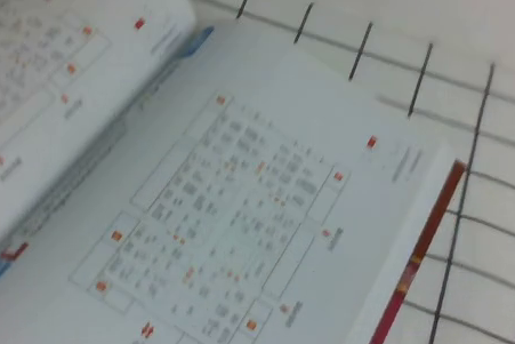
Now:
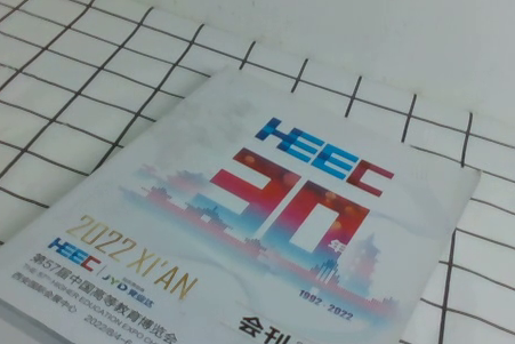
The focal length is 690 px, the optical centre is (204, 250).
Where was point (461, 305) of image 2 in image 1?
[455, 311]
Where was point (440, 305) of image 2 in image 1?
[432, 311]
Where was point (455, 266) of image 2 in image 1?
[454, 263]
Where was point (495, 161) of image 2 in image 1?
[513, 127]
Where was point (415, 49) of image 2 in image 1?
out of view
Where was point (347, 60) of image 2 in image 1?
[357, 6]
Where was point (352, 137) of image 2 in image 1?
[354, 107]
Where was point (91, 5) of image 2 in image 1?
out of view
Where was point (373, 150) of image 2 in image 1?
[377, 122]
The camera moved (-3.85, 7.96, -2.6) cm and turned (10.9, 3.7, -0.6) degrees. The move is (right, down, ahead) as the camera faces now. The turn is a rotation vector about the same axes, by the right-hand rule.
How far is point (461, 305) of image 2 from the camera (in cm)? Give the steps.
Match in image 1: (455, 311)
Lens distortion: small
Corrected for the turn = (455, 311) rotated by (-10.9, -3.7, 0.6) degrees = (412, 447)
Shift in y = 447 - 305 = 142 px
Pixels from centre = 447 - 250 = 197 px
Depth = (focal length * move down - pixels from centre * move ahead) / shift = (690 * 7.96 - 197 * (-2.6)) / 142 = (5492.4 - (-512.2)) / 142 = 6004.6 / 142 = 42.3 cm
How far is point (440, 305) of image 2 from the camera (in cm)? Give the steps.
Match in image 1: (432, 311)
Lens distortion: small
Corrected for the turn = (432, 311) rotated by (-10.9, -3.7, 0.6) degrees = (389, 447)
Shift in y = 447 - 305 = 142 px
Pixels from centre = 447 - 250 = 197 px
Depth = (focal length * move down - pixels from centre * move ahead) / shift = (690 * 7.96 - 197 * (-2.6)) / 142 = (5492.4 - (-512.2)) / 142 = 6004.6 / 142 = 42.3 cm
